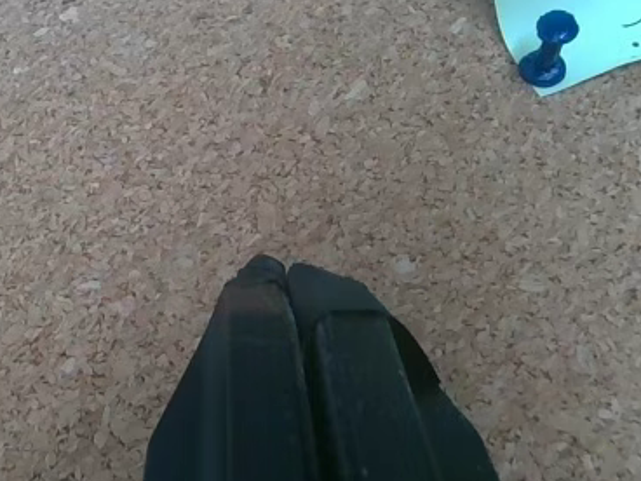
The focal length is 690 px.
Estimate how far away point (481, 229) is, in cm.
11.0
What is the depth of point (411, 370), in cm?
7.4
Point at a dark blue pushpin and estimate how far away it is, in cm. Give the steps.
Location: (542, 68)
Endpoints: (535, 84), (567, 13)
Apparent size = sqrt((567 - 535)^2 + (84 - 13)^2) = 78 px
True size: about 1.3 cm
Depth = focal length * true size / apparent size = 690 * 1.3 / 78 = 11.5 cm
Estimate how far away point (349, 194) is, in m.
0.115
